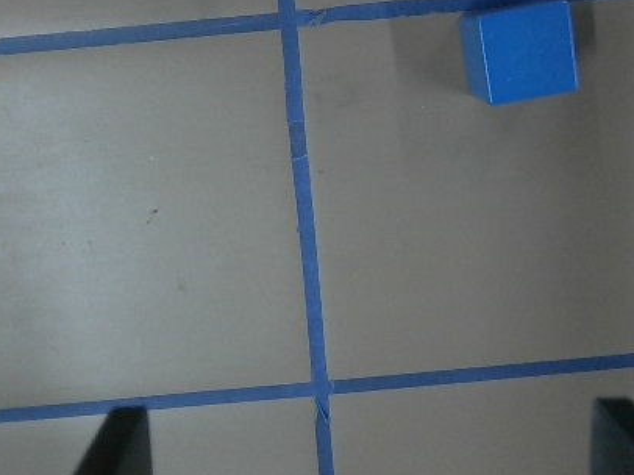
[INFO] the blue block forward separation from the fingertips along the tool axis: 23.9 centimetres
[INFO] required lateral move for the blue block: right
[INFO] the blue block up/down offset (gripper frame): up by 8.8 centimetres
